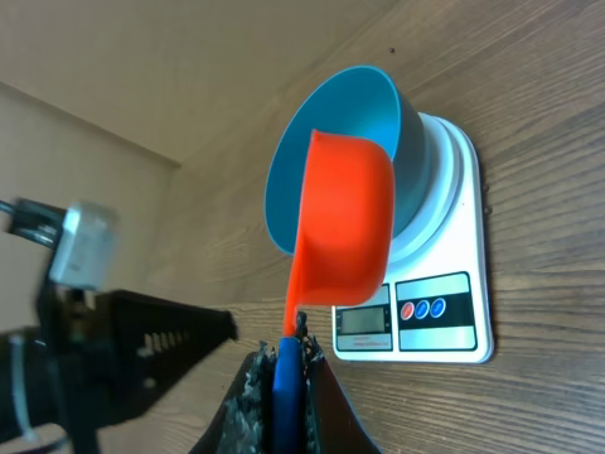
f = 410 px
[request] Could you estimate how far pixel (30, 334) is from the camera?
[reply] about 222 mm
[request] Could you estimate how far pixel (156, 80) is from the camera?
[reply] about 711 mm
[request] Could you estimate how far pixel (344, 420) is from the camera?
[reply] about 63 mm
